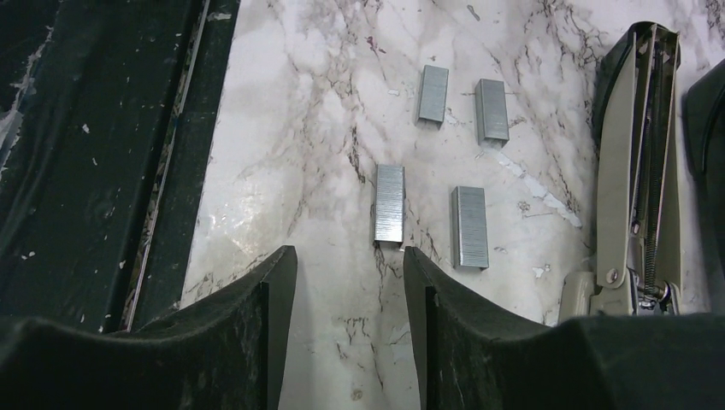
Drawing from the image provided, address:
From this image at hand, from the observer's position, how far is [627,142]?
160mm

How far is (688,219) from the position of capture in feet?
0.578

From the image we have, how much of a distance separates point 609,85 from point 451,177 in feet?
0.318

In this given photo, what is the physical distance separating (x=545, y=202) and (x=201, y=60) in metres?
0.189

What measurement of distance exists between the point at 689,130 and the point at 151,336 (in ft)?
0.832

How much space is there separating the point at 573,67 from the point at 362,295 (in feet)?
0.572

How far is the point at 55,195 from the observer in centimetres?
15.6

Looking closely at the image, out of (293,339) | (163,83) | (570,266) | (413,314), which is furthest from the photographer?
(163,83)

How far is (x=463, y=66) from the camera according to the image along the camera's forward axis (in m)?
0.201

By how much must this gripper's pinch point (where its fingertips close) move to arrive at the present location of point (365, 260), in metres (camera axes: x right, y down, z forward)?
(0.006, 0.004, 0.007)

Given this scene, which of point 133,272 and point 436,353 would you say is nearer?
point 436,353

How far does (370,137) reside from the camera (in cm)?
18.0

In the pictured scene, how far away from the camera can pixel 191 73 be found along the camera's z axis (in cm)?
19.2

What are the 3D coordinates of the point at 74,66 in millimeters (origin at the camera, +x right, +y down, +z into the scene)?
(-142, -69, 180)

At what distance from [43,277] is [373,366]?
0.133 metres

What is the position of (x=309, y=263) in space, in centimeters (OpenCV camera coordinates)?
(-2.3, 2.3, 15.4)

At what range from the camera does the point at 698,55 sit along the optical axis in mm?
220

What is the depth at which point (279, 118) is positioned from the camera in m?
0.179

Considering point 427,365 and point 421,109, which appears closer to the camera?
point 427,365

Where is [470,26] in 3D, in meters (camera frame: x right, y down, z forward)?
(0.061, -0.105, 0.213)

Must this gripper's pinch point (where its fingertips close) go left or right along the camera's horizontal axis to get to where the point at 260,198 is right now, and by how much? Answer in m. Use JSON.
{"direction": "left", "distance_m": 0.041}

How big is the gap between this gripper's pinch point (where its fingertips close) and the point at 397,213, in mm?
28

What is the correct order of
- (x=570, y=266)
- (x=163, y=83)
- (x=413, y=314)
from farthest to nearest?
(x=163, y=83)
(x=570, y=266)
(x=413, y=314)

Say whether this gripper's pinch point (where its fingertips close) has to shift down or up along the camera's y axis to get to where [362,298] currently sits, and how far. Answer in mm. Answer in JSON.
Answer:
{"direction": "down", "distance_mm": 18}

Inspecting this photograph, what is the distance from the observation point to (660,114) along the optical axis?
6.51 inches

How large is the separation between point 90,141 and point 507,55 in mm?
216
